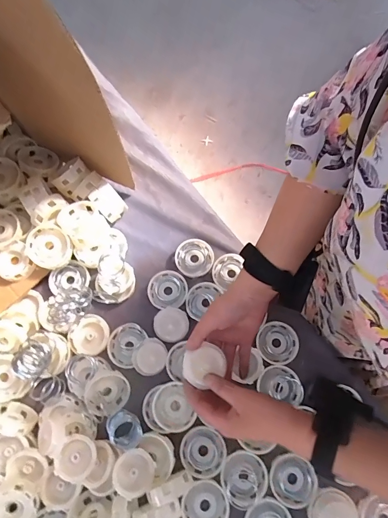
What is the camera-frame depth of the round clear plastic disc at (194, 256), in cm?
54.5
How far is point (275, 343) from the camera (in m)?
0.501
